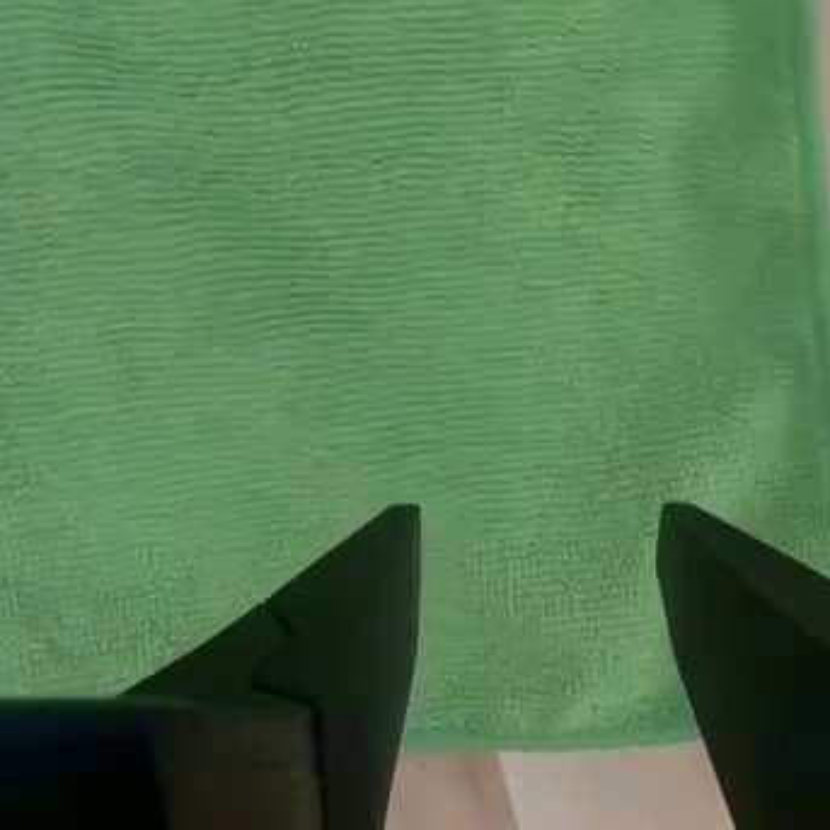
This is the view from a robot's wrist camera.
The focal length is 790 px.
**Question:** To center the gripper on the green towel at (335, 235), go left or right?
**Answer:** left

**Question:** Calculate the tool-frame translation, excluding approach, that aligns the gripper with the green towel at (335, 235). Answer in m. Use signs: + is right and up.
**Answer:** (-0.042, 0.029)

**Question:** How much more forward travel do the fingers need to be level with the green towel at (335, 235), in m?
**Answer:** 0.071

